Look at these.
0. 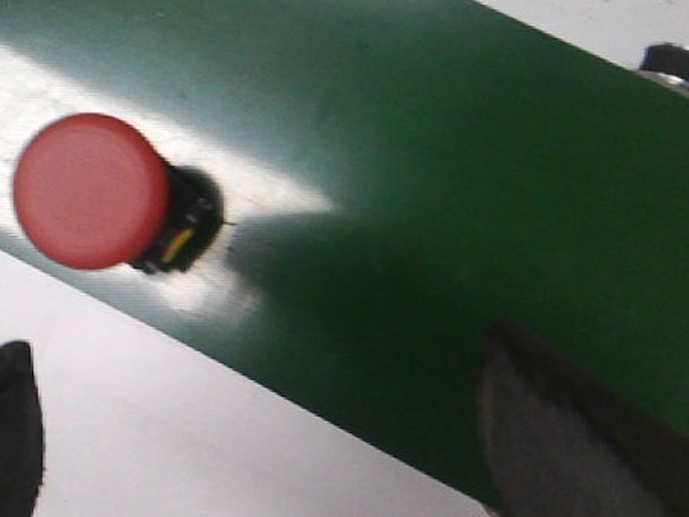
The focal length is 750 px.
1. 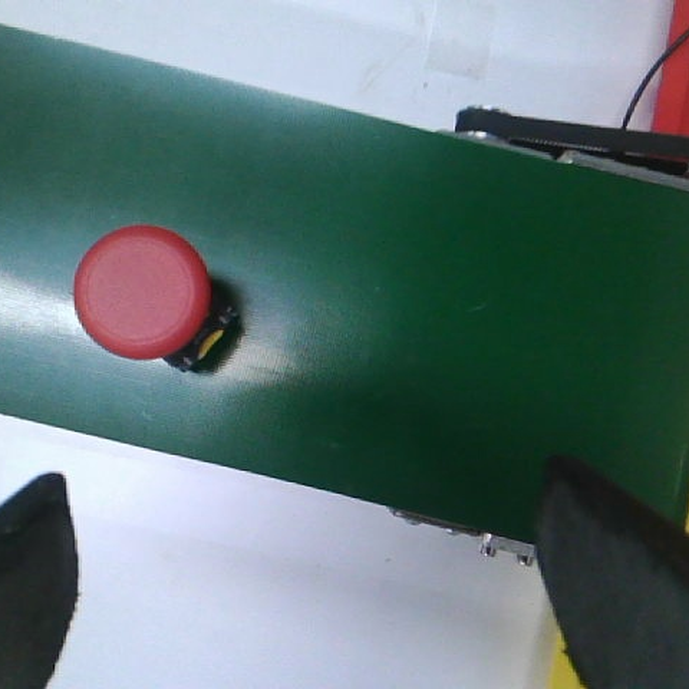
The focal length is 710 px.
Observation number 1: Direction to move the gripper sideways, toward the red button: left.
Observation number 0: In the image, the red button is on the left.
